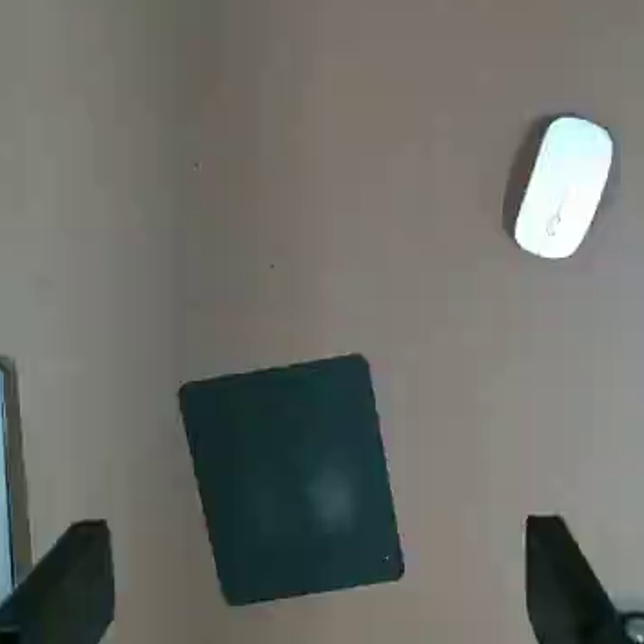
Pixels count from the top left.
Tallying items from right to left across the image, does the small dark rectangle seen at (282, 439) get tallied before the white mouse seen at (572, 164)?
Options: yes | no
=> no
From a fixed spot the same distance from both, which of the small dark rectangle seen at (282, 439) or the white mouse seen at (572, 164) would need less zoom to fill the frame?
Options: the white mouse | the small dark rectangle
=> the small dark rectangle
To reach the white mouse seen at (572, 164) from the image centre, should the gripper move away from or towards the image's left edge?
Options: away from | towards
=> away from
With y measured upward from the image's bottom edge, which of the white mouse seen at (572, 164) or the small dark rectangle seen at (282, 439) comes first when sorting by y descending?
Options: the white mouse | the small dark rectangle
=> the white mouse
